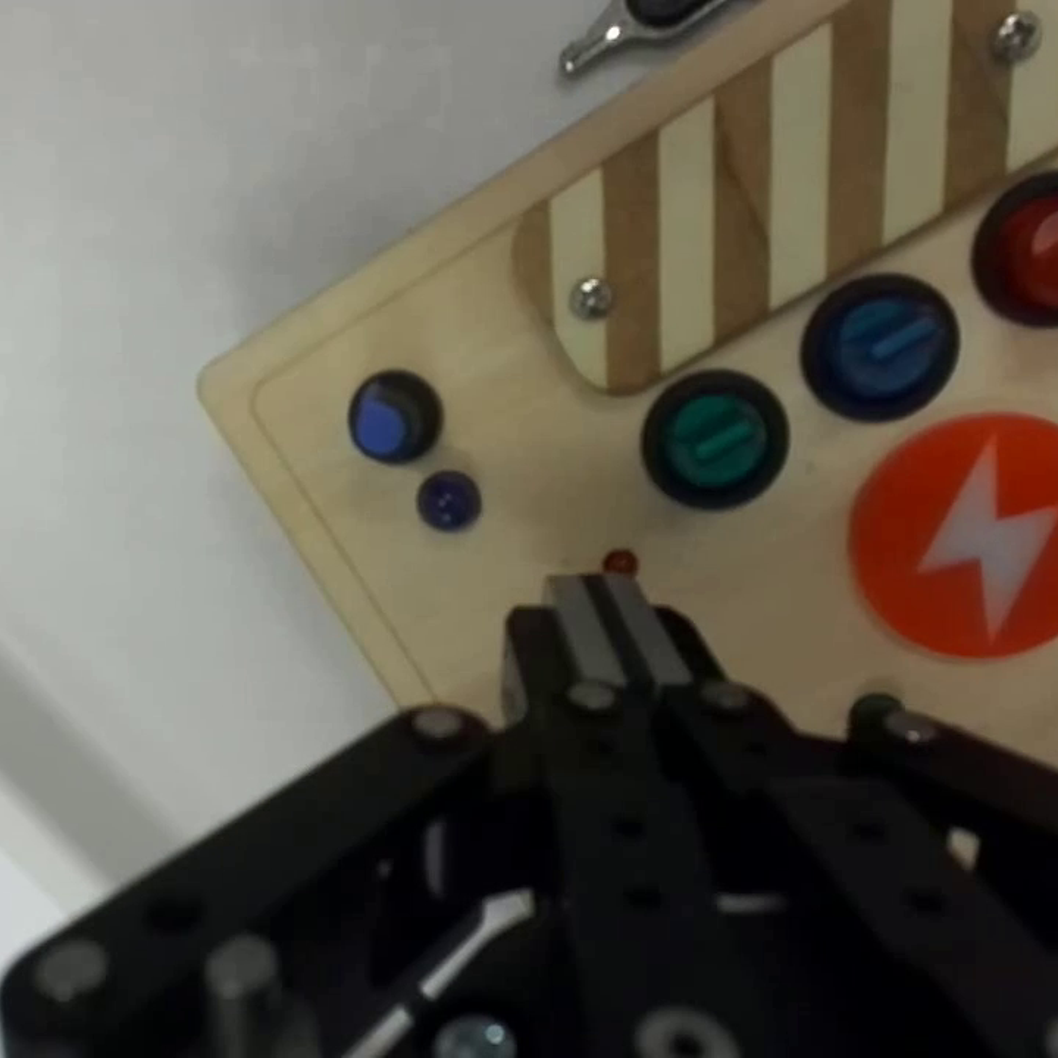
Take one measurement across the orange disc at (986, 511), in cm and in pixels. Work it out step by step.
Actual span ~ 3.9 cm
Edges: (986, 413), (986, 657)
Apparent span = 657 - 413 = 244 px
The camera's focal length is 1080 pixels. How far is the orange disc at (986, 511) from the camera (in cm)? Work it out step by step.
Depth = focal length * actual span / apparent span = 1080 * 3.9 / 244 = 17.3 cm
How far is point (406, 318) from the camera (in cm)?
17.5
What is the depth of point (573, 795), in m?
0.103
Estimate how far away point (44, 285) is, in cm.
21.8
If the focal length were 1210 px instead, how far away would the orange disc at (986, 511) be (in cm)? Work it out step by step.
Depth = focal length * actual span / apparent span = 1210 * 3.9 / 244 = 19.3 cm
